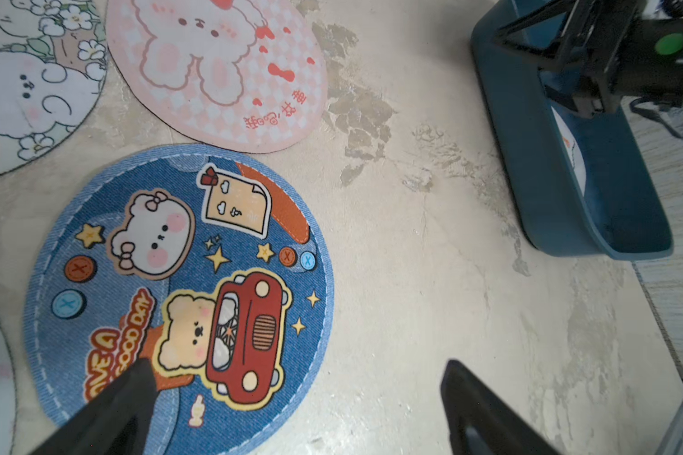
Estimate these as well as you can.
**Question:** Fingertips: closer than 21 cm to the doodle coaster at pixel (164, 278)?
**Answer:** Yes.

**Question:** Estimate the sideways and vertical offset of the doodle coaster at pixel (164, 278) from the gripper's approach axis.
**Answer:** Left 8.4 cm and down 2.9 cm.

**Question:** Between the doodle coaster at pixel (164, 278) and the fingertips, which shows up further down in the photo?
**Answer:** The fingertips.

